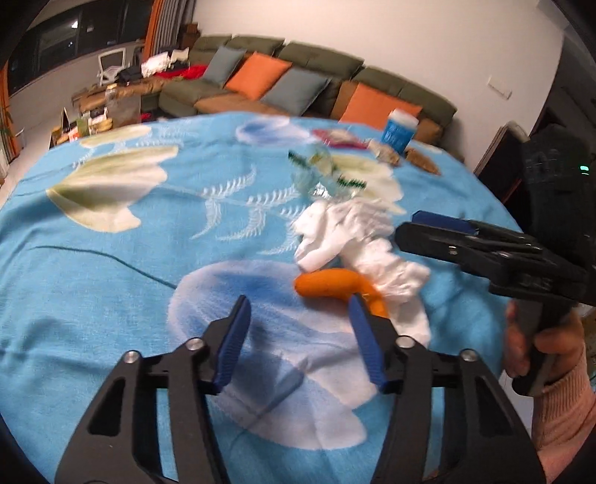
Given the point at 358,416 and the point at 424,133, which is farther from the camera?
the point at 424,133

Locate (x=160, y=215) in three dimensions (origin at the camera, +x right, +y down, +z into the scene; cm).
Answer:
(-10.3, -1.6, 14.7)

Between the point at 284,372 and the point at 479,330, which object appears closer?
the point at 284,372

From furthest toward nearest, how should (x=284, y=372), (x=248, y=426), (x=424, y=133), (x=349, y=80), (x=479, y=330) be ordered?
1. (x=349, y=80)
2. (x=424, y=133)
3. (x=479, y=330)
4. (x=284, y=372)
5. (x=248, y=426)

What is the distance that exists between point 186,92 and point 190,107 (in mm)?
169

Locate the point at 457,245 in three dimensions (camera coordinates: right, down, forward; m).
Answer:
(0.090, 0.004, 0.107)

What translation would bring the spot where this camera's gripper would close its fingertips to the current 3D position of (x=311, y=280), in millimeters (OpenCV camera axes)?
(8, -9, 6)

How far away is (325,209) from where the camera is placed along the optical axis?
17.2cm

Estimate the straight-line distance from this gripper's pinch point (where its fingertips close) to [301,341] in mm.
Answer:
27

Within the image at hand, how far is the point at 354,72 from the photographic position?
1.207 meters

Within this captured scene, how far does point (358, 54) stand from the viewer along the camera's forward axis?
1.192 metres

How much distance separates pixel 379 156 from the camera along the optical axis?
0.342m

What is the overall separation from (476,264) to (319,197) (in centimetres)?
14.1

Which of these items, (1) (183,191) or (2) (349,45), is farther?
(2) (349,45)

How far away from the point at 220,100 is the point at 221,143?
140.7cm

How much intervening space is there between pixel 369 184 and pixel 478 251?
193mm

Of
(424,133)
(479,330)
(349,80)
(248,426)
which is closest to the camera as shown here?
(248,426)

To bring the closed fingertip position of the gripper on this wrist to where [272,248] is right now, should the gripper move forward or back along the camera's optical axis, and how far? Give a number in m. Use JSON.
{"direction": "forward", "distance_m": 0.026}

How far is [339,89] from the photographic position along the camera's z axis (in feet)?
4.013

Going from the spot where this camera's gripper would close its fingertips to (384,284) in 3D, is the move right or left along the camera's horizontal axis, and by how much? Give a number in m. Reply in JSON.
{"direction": "right", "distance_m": 0.056}

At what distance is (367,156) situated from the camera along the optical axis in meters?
0.333

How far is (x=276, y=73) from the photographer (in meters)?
1.326

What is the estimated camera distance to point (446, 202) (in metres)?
0.309

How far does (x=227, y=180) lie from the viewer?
19.3cm

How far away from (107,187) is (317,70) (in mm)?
1617

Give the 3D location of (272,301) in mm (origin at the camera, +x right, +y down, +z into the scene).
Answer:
(-16, 38, 130)

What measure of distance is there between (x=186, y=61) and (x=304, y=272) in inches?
113.27
